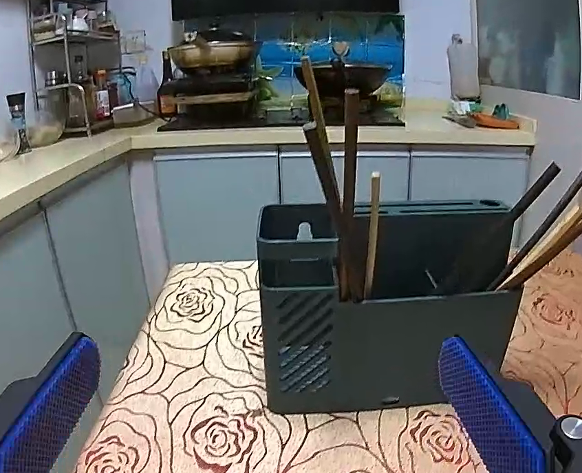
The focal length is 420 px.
**Question:** Work out whether the spot at [283, 375] or the spot at [296, 109] is the more distant one.
[A] the spot at [283, 375] [B] the spot at [296, 109]
**Answer:** B

**Question:** Work out whether the spot at [576, 71] or the spot at [456, 111] is the more distant one.
[A] the spot at [456, 111] [B] the spot at [576, 71]
**Answer:** A

**Question:** Work out whether the spot at [303, 207] or the spot at [531, 405] is the more distant one.
[A] the spot at [531, 405] [B] the spot at [303, 207]
**Answer:** B

**Question:** Tell me the distance from the viewpoint to the spot at [18, 434].
[A] 8.9 inches [B] 2.5 inches [C] 4.7 inches [D] 16.7 inches
**Answer:** B

